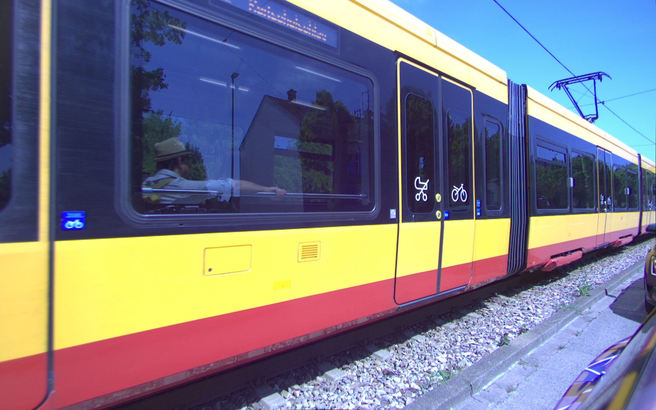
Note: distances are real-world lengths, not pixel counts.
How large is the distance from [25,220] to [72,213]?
0.58ft

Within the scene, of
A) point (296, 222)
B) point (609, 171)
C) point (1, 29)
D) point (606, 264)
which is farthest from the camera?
point (609, 171)

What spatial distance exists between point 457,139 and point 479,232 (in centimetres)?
117

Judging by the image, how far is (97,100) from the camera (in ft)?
12.4

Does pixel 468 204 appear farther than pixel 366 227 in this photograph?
Yes

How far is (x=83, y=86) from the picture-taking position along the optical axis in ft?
11.9

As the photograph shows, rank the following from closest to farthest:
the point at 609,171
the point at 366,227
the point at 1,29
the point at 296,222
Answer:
1. the point at 1,29
2. the point at 296,222
3. the point at 366,227
4. the point at 609,171

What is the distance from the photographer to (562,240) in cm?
642

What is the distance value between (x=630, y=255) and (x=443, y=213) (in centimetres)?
991

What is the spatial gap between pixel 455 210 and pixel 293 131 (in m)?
2.23

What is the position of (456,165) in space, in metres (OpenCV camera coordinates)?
(1.64, -0.42, 4.17)

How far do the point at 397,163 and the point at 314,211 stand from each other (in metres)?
1.14

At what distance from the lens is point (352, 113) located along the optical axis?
2.95 meters

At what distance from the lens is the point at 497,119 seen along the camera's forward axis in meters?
4.66

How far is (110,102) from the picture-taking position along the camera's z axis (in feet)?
12.6

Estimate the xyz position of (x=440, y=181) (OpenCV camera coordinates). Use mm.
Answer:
(1283, -205, 3728)

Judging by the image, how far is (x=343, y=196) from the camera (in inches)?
114

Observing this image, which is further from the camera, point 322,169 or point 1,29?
point 322,169

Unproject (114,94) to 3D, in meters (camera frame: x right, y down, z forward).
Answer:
(-2.36, -1.16, 3.82)

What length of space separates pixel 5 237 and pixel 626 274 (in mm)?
9400

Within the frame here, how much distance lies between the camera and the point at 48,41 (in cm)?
159

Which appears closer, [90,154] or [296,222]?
[90,154]

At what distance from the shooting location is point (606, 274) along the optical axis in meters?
7.06
